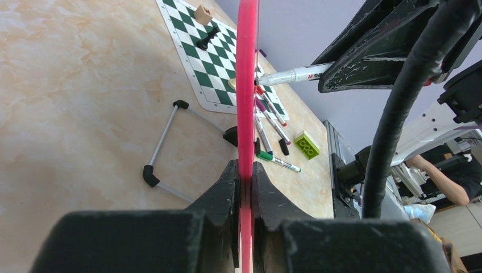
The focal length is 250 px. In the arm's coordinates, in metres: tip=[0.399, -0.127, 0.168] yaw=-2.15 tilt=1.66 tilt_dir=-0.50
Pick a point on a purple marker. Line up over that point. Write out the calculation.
Purple marker: pixel (261, 108)
Going straight down, the gripper lands at: (140, 247)
Error right in the image ~ 0.178 m
Error up in the image ~ 0.373 m
Image right, in the arm's axes = (cos(yaw), sin(yaw)) = (cos(-2.15), sin(-2.15)) = (-0.547, -0.837)
Image up, in the arm's axes = (-sin(yaw), cos(yaw)) = (0.837, -0.547)
Move = error right * image right + error up * image up = 0.178 * (-0.547, -0.837) + 0.373 * (0.837, -0.547) = (0.215, -0.353) m
Goal = tip + move = (0.399, -0.127) + (0.215, -0.353) = (0.614, -0.480) m
Length of the move = sqrt(0.215**2 + (-0.353)**2) = 0.413 m
Already lined up (within 0.02 m)? 0.413 >= 0.02, so no
